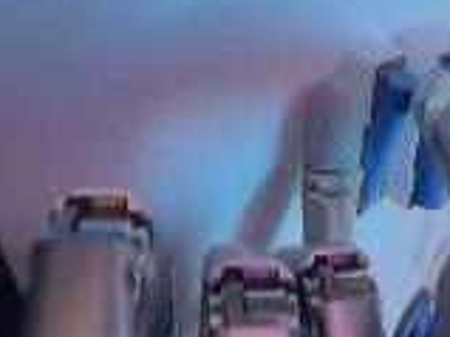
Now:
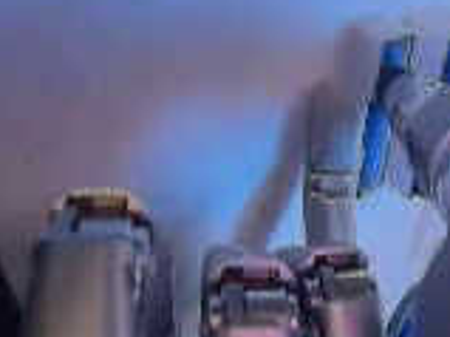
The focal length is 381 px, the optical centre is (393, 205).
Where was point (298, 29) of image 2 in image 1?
[301, 62]
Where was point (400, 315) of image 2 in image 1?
[409, 317]
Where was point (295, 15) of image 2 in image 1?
[297, 49]
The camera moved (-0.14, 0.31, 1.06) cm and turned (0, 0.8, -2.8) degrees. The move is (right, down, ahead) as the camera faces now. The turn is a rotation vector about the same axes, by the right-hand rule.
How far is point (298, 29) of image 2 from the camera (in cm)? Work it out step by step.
Match in image 1: (301, 62)
Lens distortion: too large to triangulate
Depth by eye ~ 10.4 cm
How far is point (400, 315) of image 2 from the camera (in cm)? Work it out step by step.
Match in image 1: (409, 317)
Lens distortion: too large to triangulate
Depth by eye ~ 34.3 cm
